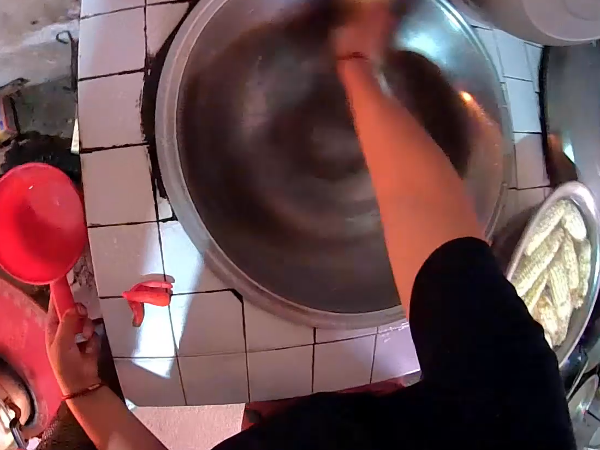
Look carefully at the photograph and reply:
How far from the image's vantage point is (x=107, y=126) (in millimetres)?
365

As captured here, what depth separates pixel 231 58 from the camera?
434 mm

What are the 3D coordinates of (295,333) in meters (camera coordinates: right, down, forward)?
(-0.002, 0.156, 0.469)

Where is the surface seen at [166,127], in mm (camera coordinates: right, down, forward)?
(-162, -123, 383)

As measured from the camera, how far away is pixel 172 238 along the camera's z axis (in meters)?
0.408

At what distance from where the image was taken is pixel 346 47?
20.06 inches

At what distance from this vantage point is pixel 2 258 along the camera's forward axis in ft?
1.201

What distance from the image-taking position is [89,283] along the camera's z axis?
0.397 meters

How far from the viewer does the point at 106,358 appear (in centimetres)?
40.1

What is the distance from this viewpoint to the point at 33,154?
3.064 ft

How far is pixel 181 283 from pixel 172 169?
149 millimetres

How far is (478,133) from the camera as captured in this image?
0.528 meters

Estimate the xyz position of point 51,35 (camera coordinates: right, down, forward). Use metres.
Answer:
(-0.654, -0.534, 0.627)
